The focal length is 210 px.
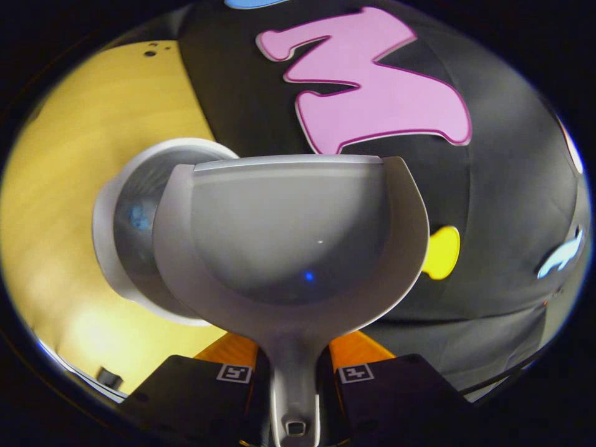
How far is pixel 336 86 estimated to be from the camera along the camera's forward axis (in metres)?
0.262

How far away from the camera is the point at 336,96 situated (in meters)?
0.276

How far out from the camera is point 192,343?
346 mm

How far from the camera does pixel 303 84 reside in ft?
0.930

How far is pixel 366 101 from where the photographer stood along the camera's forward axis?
0.850 ft

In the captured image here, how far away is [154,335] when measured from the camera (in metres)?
0.273

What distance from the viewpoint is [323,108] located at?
30.1 centimetres

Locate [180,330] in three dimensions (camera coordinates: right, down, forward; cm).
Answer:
(-26.7, 27.7, 33.4)

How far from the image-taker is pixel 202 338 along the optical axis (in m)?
0.375

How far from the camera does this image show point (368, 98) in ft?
0.834
